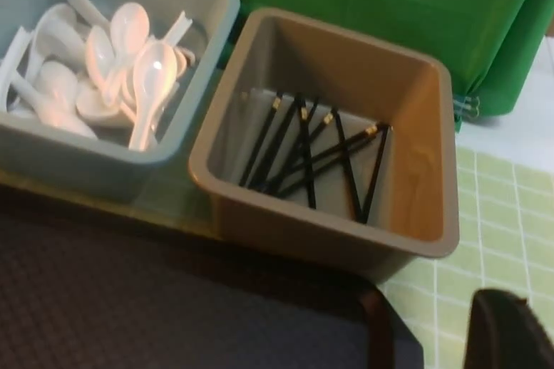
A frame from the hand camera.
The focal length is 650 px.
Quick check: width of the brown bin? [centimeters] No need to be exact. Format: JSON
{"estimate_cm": 23}

